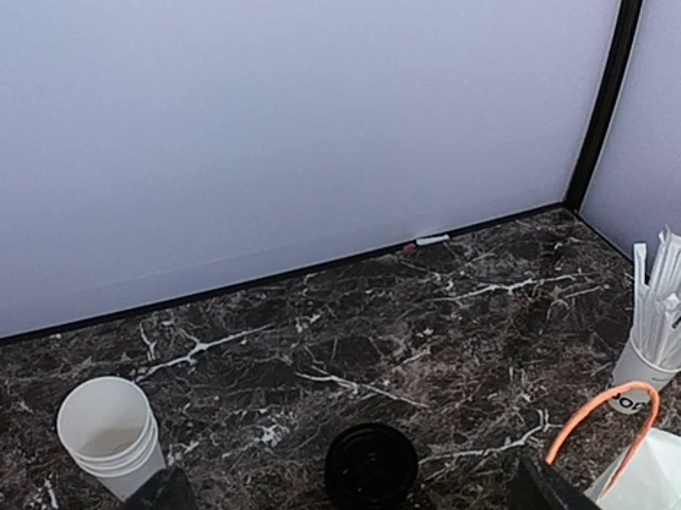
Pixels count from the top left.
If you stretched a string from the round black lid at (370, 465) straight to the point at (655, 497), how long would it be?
~0.279m
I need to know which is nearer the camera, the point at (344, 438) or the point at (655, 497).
the point at (655, 497)
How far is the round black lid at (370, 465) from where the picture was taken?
~0.469m
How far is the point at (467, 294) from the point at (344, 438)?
~0.348m
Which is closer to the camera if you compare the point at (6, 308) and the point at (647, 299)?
the point at (647, 299)
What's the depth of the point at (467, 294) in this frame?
~0.740m
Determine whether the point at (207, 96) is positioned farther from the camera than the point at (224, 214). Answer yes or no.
no
